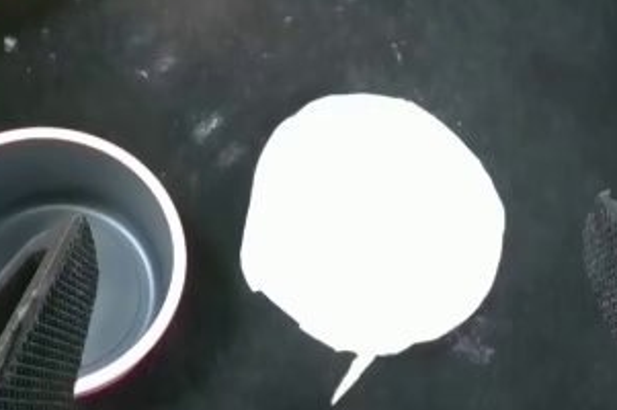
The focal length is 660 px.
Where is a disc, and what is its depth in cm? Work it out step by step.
Location: (374, 222)
Edge pixels: (287, 118), (444, 333)
Size in the image = √((444 − 287)² + (333 − 118)²) = 266 px
Actual size ≈ 10.3 cm
Depth = focal length × actual size ÷ size in the image = 660 × 10.3 ÷ 266 = 25.6 cm
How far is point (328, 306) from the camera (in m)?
0.24
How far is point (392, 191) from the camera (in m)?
0.26
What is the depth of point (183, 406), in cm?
25.0
